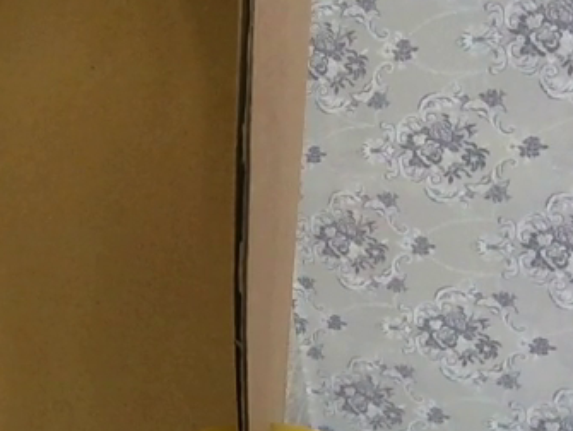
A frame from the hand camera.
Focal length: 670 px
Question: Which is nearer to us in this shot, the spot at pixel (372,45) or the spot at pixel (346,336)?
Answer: the spot at pixel (372,45)

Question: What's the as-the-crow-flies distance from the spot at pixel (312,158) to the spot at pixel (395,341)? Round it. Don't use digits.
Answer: thirteen centimetres

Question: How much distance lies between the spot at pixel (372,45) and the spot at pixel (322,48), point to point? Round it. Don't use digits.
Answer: three centimetres

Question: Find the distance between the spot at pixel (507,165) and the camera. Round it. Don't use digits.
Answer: thirty-seven centimetres

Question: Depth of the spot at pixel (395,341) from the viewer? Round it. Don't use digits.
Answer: forty-four centimetres

